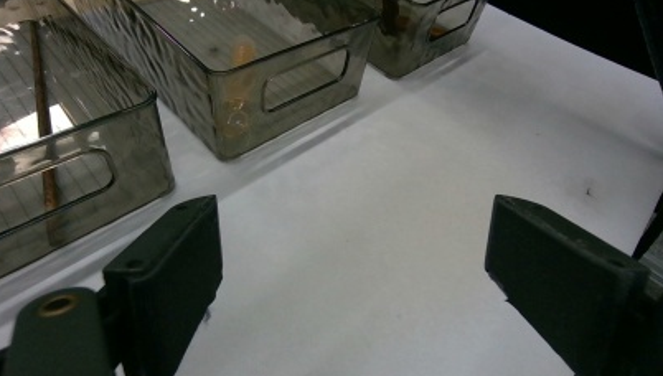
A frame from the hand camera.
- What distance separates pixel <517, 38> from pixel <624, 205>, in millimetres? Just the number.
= 267
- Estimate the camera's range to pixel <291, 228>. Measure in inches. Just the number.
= 9.3
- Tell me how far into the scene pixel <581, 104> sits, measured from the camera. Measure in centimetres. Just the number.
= 38.6
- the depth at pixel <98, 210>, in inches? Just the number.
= 7.9
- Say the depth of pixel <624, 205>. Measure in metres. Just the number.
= 0.297
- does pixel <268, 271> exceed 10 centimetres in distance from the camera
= Yes.
